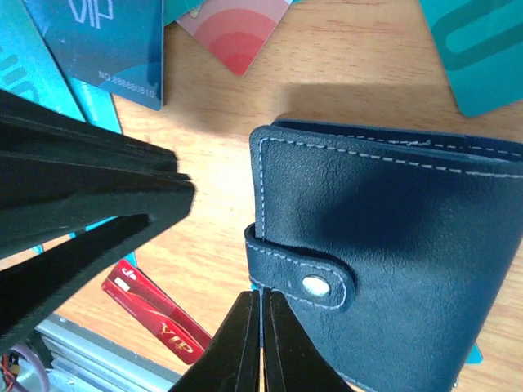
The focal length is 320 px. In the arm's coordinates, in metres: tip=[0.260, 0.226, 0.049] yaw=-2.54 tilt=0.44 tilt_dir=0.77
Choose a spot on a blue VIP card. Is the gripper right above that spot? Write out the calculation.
Blue VIP card: pixel (476, 33)
Spot straight below the gripper: (285, 265)
Gap right in the picture ≈ 0.038 m
Gap up in the picture ≈ 0.072 m
Picture right, in the arm's axes = (cos(yaw), sin(yaw)) = (cos(-2.54), sin(-2.54)) = (-0.824, -0.566)
Picture up, in the arm's axes = (-sin(yaw), cos(yaw)) = (0.566, -0.824)
Move = gap right × picture right + gap up × picture up = 0.038 × (-0.824, -0.566) + 0.072 × (0.566, -0.824) = (0.009, -0.081) m
Goal = tip + move = (0.260, 0.226) + (0.009, -0.081) = (0.269, 0.145) m
Distance to move = √(0.009² + (-0.081)²) = 0.081 m
Lined up (within 0.02 m)? 0.081 ≥ 0.02, so no
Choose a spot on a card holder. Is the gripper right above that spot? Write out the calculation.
Card holder: pixel (386, 230)
Spot straight below the gripper: (285, 265)
Gap right in the picture ≈ 0.029 m
Gap up in the picture ≈ 0.023 m
Picture right, in the arm's axes = (cos(yaw), sin(yaw)) = (cos(-2.54), sin(-2.54)) = (-0.824, -0.566)
Picture up, in the arm's axes = (-sin(yaw), cos(yaw)) = (0.566, -0.824)
Move = gap right × picture right + gap up × picture up = 0.029 × (-0.824, -0.566) + 0.023 × (0.566, -0.824) = (-0.011, -0.035) m
Goal = tip + move = (0.260, 0.226) + (-0.011, -0.035) = (0.249, 0.191) m
Distance to move = √((-0.011)² + (-0.035)²) = 0.037 m
Lined up (within 0.02 m)? 0.037 ≥ 0.02, so no
